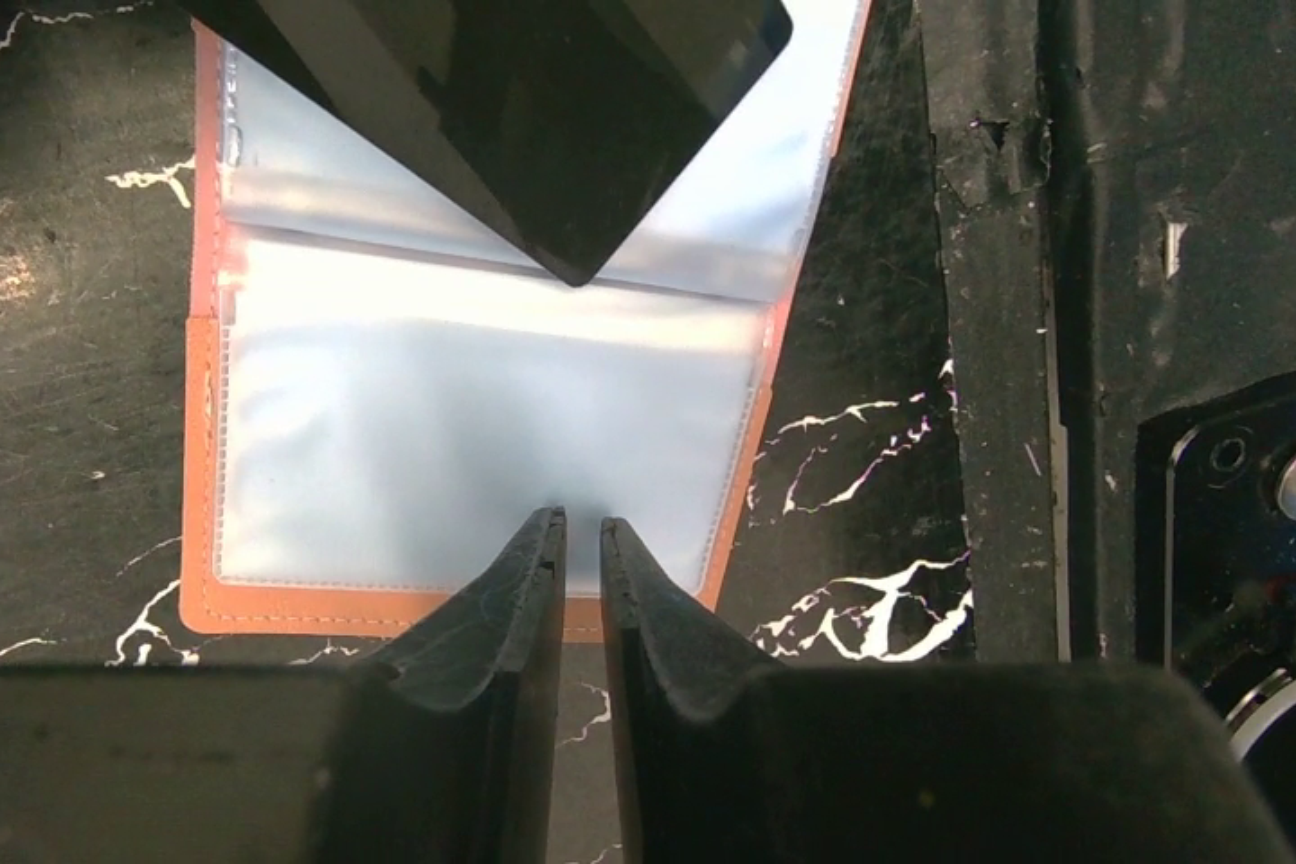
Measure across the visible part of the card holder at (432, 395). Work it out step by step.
Real size ≈ 10.6 cm
Edge pixels: (192, 311), (784, 320)
Size in the image = sqrt((784 - 192)^2 + (320 - 311)^2) = 592 px
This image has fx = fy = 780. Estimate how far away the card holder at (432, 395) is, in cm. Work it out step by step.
Distance from the camera = focal length * real size / size in the image = 780 * 10.6 / 592 = 14.0 cm
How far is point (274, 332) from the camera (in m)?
0.13
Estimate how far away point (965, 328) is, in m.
0.17
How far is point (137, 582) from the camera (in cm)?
14.6
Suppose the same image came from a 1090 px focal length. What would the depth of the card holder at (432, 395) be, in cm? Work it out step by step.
Distance from the camera = focal length * real size / size in the image = 1090 * 10.6 / 592 = 19.5 cm
